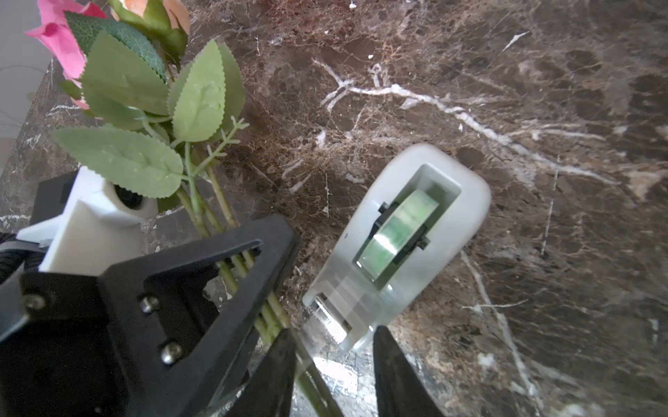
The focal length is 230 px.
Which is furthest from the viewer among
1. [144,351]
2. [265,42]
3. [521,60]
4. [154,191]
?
[265,42]

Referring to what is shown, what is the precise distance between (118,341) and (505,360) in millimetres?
189

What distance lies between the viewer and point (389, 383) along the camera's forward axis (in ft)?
0.224

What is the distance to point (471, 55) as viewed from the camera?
171 mm

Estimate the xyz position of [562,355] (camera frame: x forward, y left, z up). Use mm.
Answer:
(127, -125, -75)

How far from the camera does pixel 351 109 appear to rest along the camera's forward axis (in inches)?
7.76

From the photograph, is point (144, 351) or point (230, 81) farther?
point (230, 81)

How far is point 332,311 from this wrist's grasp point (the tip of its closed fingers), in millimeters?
37

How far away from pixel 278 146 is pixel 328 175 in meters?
0.058

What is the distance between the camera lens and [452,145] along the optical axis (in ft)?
0.539

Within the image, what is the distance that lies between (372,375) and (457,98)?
0.622 feet

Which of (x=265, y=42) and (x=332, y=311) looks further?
(x=265, y=42)

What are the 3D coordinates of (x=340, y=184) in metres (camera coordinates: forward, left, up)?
(0.189, -0.006, 0.017)

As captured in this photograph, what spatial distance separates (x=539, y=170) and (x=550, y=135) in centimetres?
2.2

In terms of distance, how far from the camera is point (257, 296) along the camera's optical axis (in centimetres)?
9.6

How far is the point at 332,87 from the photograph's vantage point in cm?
20.7

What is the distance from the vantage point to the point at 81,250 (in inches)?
4.57

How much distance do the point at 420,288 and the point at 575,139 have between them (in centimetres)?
12.9

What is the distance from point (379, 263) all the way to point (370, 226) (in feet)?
0.084

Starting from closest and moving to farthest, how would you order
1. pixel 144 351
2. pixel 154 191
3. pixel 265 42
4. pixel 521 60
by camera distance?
1. pixel 144 351
2. pixel 154 191
3. pixel 521 60
4. pixel 265 42

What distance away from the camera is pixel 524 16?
16.3 cm

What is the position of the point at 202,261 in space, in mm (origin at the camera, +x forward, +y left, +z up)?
(103, 58, -22)

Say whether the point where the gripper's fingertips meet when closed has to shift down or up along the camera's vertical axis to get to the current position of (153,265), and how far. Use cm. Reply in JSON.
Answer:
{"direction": "up", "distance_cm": 2.7}

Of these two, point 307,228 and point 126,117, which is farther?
point 307,228

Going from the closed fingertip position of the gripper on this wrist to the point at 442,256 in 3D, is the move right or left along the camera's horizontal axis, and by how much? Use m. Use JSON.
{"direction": "right", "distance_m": 0.052}

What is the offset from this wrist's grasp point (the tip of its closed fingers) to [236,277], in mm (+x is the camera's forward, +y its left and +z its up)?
(18, 47, 19)

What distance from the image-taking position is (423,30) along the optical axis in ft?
0.613
